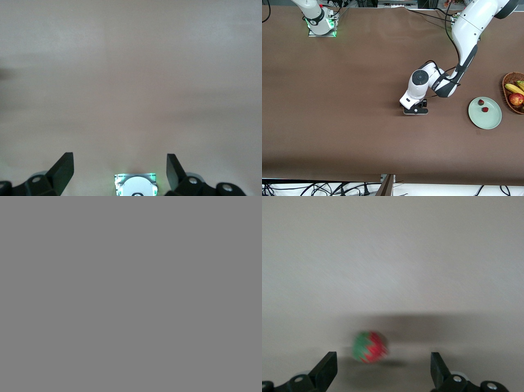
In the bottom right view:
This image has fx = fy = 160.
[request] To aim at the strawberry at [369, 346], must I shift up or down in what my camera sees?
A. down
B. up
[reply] B. up
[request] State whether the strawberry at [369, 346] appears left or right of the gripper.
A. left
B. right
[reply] A. left
